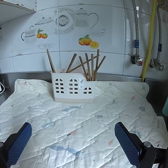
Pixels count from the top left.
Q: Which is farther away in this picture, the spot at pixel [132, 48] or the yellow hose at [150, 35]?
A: the spot at pixel [132, 48]
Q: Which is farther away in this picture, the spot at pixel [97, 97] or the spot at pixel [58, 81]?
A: the spot at pixel [97, 97]
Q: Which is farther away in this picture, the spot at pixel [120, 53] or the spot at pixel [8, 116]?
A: the spot at pixel [120, 53]
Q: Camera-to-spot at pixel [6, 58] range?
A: approximately 53.3 cm
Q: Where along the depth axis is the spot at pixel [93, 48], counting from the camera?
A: approximately 48.7 cm
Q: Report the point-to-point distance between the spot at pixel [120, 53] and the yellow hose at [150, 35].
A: approximately 19.1 cm
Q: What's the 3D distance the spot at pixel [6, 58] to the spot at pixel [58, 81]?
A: approximately 44.3 cm
